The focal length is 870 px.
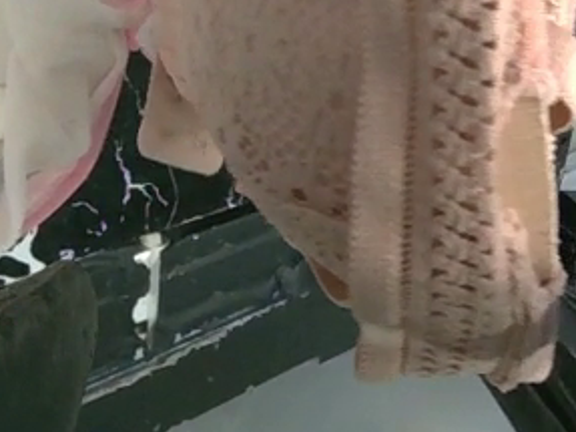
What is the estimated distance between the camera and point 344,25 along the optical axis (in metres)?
0.128

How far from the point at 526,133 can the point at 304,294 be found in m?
0.383

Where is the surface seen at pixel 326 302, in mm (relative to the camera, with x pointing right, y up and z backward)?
(24, -50, -516)

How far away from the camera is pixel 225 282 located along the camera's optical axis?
1.507 ft

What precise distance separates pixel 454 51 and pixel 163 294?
0.338 m

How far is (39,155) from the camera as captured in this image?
0.922ft

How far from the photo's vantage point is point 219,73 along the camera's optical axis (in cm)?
15.5

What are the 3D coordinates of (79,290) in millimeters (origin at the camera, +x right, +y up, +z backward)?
(-34, -12, -147)

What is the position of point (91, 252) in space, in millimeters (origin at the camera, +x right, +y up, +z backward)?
(-86, -15, -394)

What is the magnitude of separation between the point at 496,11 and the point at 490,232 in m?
0.033

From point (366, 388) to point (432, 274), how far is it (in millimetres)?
474

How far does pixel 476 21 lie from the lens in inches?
4.36

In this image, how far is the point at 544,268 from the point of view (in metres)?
0.133

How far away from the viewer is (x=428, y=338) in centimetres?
13.8

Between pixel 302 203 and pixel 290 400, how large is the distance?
1.339ft

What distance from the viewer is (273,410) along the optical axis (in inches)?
21.12

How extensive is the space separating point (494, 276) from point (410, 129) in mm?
26

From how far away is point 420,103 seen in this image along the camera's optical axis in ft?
0.390
